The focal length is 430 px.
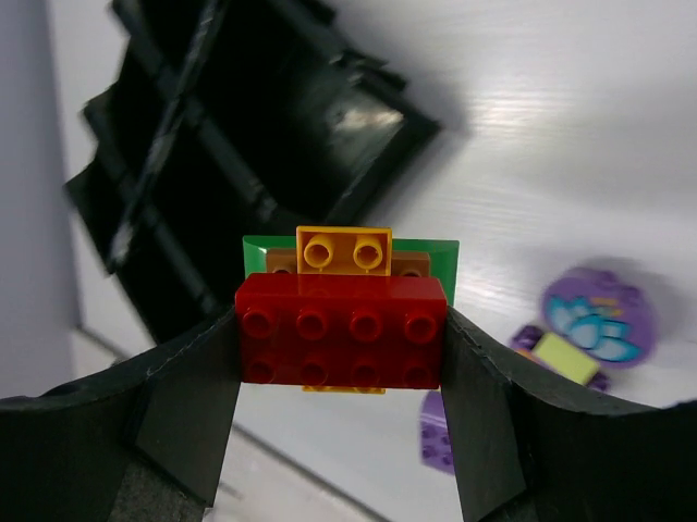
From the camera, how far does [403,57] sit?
0.315 meters

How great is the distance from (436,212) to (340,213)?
7.2 centimetres

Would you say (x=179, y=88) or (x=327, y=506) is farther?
(x=327, y=506)

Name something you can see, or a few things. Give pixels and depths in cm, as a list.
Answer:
- orange-yellow brick (343, 250): 14.2 cm
- red brick (340, 332): 13.0 cm
- green plate (438, 260): 17.3 cm

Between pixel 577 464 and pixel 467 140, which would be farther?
pixel 467 140

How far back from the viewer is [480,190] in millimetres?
299

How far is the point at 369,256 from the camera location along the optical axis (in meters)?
0.143

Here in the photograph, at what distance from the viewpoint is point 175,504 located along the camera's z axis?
90 mm

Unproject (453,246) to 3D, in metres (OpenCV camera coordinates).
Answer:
(0.041, -0.005, 0.181)

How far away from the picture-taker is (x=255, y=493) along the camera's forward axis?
1.720 ft

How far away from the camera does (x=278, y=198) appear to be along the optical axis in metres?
0.317

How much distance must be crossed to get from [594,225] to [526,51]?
117 mm

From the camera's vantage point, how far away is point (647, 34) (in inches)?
9.05

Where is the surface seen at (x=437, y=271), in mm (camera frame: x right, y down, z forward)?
(32, 5, 174)

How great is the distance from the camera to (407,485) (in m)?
0.379

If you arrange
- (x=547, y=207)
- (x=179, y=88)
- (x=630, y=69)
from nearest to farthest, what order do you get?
(x=630, y=69)
(x=547, y=207)
(x=179, y=88)

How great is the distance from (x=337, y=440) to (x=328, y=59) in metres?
0.344

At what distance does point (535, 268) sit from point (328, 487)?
31.9 centimetres
